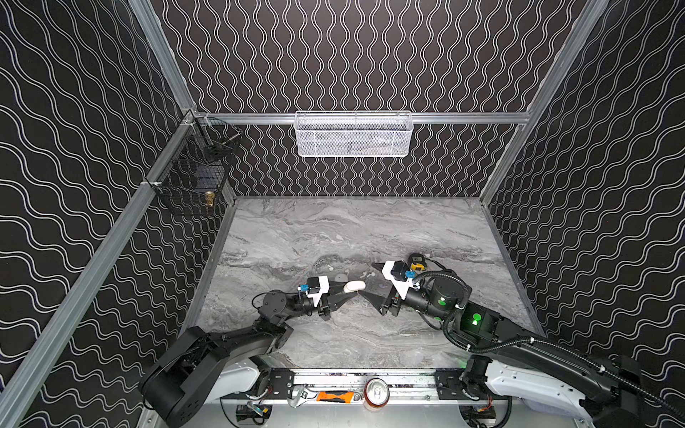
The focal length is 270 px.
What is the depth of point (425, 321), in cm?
61.0
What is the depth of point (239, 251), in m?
1.048
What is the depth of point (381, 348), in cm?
82.9
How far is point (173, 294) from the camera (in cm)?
86.5
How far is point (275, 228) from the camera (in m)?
1.122
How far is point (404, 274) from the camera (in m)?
0.530
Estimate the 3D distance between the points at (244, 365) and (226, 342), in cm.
17.0
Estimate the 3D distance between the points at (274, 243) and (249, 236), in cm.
11.5
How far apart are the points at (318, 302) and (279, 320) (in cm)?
10.1
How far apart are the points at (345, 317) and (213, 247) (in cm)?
63.8
